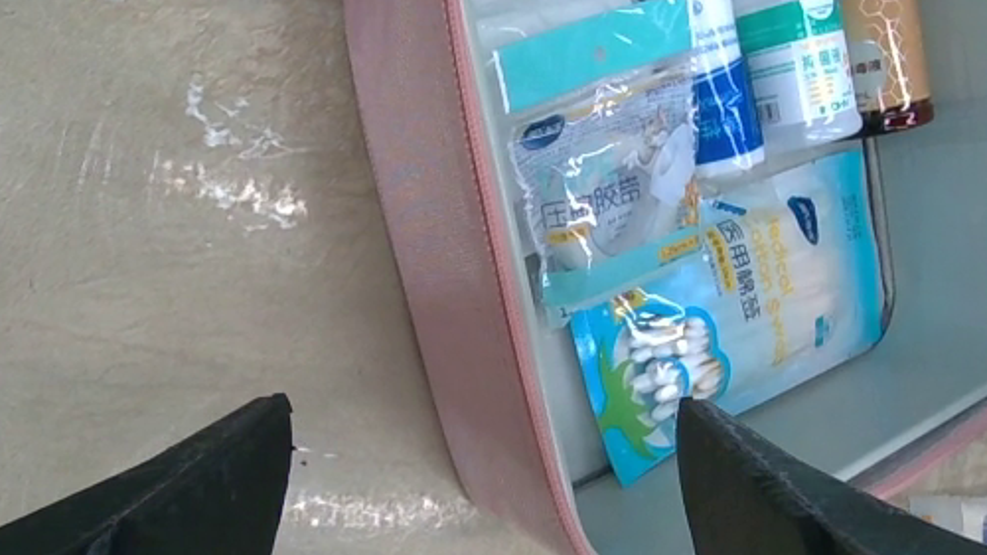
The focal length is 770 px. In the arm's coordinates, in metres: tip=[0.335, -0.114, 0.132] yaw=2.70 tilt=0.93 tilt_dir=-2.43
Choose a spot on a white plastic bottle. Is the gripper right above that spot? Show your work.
White plastic bottle: pixel (792, 22)
Going straight down, the gripper lands at: (319, 351)
Gap right in the picture ≈ 0.162 m
Gap up in the picture ≈ 0.120 m
Picture right, in the arm's axes = (cos(yaw), sin(yaw)) = (cos(2.70), sin(2.70)) = (-0.904, 0.427)
Picture up, in the arm's axes = (-sin(yaw), cos(yaw)) = (-0.427, -0.904)
Move = gap right × picture right + gap up × picture up = 0.162 × (-0.904, 0.427) + 0.120 × (-0.427, -0.904) = (-0.198, -0.039) m
Goal = tip + move = (0.335, -0.114) + (-0.198, -0.039) = (0.137, -0.153) m
Length of the move = √((-0.198)² + (-0.039)²) = 0.202 m
Lined up (within 0.02 m)? 0.202 ≥ 0.02, so no
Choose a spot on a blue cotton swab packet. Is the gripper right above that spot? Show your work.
Blue cotton swab packet: pixel (729, 309)
Going straight down, the gripper lands at: (319, 351)
Gap right in the picture ≈ 0.159 m
Gap up in the picture ≈ 0.012 m
Picture right, in the arm's axes = (cos(yaw), sin(yaw)) = (cos(2.70), sin(2.70)) = (-0.904, 0.427)
Picture up, in the arm's axes = (-sin(yaw), cos(yaw)) = (-0.427, -0.904)
Move = gap right × picture right + gap up × picture up = 0.159 × (-0.904, 0.427) + 0.012 × (-0.427, -0.904) = (-0.149, 0.057) m
Goal = tip + move = (0.335, -0.114) + (-0.149, 0.057) = (0.186, -0.057) m
Length of the move = √((-0.149)² + 0.057²) = 0.160 m
Lined up (within 0.02 m)? 0.160 ≥ 0.02, so no
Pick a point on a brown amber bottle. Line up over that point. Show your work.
Brown amber bottle: pixel (877, 32)
Going straight down, the gripper lands at: (319, 351)
Gap right in the picture ≈ 0.213 m
Gap up in the picture ≈ 0.124 m
Picture right, in the arm's axes = (cos(yaw), sin(yaw)) = (cos(2.70), sin(2.70)) = (-0.904, 0.427)
Picture up, in the arm's axes = (-sin(yaw), cos(yaw)) = (-0.427, -0.904)
Move = gap right × picture right + gap up × picture up = 0.213 × (-0.904, 0.427) + 0.124 × (-0.427, -0.904) = (-0.245, -0.021) m
Goal = tip + move = (0.335, -0.114) + (-0.245, -0.021) = (0.090, -0.135) m
Length of the move = √((-0.245)² + (-0.021)²) = 0.246 m
Lined up before moving (within 0.02 m)? 0.246 ≥ 0.02, so no
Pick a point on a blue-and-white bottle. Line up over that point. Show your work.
Blue-and-white bottle: pixel (719, 62)
Going straight down, the gripper lands at: (319, 351)
Gap right in the picture ≈ 0.134 m
Gap up in the picture ≈ 0.103 m
Picture right, in the arm's axes = (cos(yaw), sin(yaw)) = (cos(2.70), sin(2.70)) = (-0.904, 0.427)
Picture up, in the arm's axes = (-sin(yaw), cos(yaw)) = (-0.427, -0.904)
Move = gap right × picture right + gap up × picture up = 0.134 × (-0.904, 0.427) + 0.103 × (-0.427, -0.904) = (-0.165, -0.036) m
Goal = tip + move = (0.335, -0.114) + (-0.165, -0.036) = (0.170, -0.150) m
Length of the move = √((-0.165)² + (-0.036)²) = 0.169 m
Lined up before moving (within 0.02 m)? 0.169 ≥ 0.02, so no
